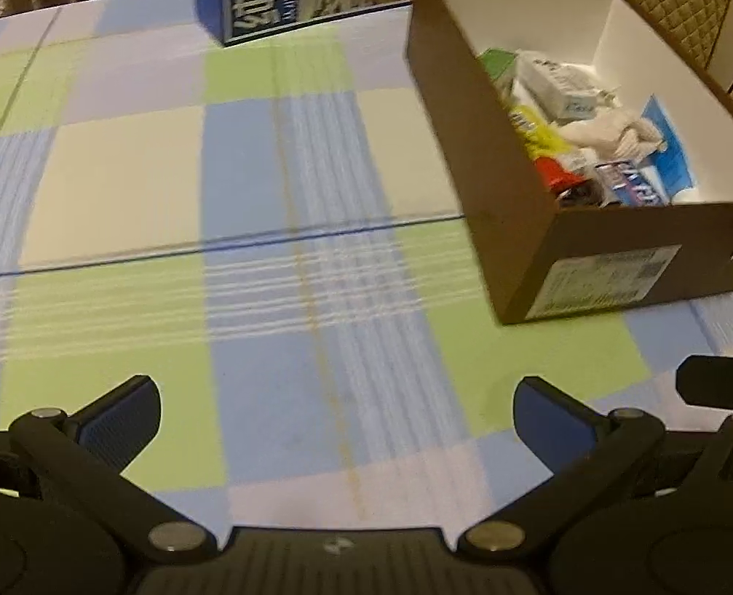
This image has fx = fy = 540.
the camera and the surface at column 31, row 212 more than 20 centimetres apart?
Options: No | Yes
Yes
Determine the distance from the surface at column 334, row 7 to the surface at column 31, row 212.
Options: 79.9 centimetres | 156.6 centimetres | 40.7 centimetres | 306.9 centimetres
40.7 centimetres
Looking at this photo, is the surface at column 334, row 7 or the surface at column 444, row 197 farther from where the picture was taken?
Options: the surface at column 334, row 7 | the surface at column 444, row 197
the surface at column 334, row 7
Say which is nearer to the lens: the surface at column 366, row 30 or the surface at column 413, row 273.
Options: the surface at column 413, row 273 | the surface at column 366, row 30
the surface at column 413, row 273
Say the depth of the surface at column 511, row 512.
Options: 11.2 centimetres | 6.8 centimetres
6.8 centimetres
